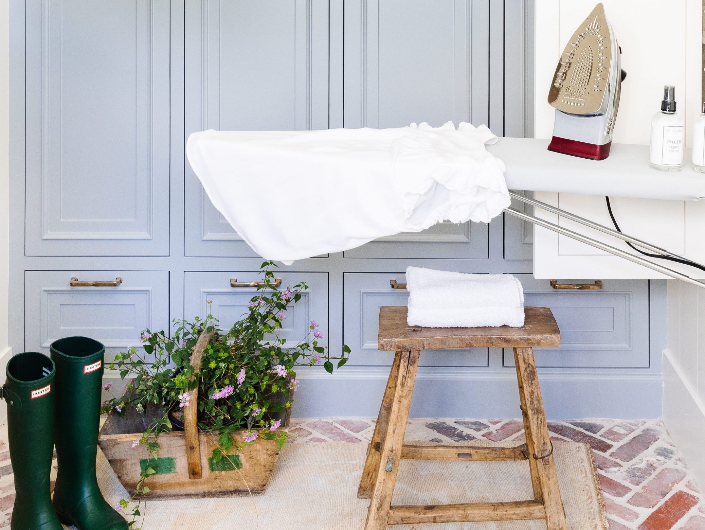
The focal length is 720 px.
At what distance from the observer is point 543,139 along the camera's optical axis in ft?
6.16

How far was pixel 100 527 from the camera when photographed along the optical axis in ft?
6.06

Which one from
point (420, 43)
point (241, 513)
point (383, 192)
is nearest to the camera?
point (383, 192)

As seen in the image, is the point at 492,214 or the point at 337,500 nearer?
the point at 492,214

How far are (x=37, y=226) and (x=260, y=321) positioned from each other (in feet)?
2.98

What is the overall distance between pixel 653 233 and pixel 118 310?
1.84 m

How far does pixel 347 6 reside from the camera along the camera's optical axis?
2.50 metres

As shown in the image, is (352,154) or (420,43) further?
(420,43)

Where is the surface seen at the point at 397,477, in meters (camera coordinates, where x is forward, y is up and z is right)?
(2.06, -0.61, 0.13)

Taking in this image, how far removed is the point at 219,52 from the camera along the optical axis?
2.54 metres

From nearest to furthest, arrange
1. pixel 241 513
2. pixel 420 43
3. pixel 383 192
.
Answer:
1. pixel 383 192
2. pixel 241 513
3. pixel 420 43

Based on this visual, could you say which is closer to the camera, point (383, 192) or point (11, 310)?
point (383, 192)

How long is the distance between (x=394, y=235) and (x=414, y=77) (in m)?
0.56

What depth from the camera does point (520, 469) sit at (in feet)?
7.30

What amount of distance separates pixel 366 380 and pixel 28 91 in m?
1.57

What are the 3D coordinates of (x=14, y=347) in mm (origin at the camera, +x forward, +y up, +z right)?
(2681, -300, -1232)

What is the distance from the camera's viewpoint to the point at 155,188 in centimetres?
261

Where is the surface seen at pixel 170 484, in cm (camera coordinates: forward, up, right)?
(208, -63, -52)

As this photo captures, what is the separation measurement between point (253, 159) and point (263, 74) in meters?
1.08

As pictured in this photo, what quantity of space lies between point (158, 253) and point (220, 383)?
719mm

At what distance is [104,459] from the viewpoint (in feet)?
7.91

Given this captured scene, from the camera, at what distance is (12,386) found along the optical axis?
5.73ft

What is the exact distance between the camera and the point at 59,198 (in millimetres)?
2616
